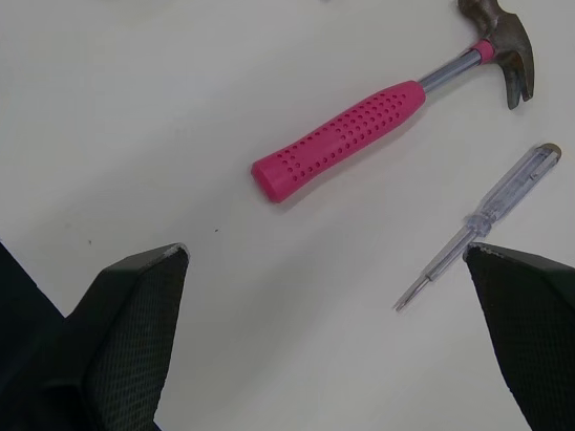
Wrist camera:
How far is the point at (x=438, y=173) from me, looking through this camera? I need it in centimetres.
22.9 cm
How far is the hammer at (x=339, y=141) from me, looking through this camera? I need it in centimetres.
21.0 cm
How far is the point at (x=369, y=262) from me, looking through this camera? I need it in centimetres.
21.6 cm
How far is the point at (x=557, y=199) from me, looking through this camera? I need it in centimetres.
23.7 cm
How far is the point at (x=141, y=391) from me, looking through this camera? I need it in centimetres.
7.2 cm
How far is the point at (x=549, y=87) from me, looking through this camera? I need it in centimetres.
24.8 cm
